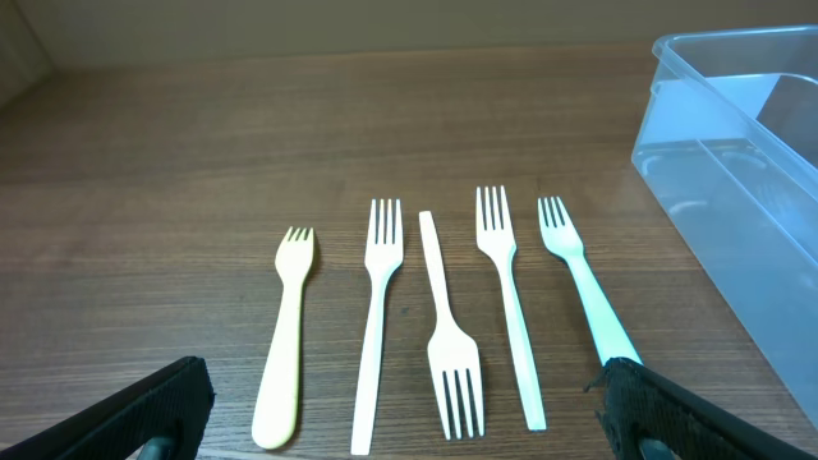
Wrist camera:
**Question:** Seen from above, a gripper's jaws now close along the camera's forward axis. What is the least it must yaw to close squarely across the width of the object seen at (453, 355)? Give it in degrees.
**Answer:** 84°

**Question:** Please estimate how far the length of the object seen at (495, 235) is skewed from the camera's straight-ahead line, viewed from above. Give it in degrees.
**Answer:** 6°

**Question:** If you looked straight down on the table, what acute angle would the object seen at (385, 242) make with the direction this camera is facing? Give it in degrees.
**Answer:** 4°

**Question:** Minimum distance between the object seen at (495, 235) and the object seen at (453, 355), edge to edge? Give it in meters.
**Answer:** 0.02 m

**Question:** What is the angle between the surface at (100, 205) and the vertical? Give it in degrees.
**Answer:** 90°

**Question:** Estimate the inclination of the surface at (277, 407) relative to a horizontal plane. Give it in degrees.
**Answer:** 1°

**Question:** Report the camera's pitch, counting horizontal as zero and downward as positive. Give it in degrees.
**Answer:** 45°

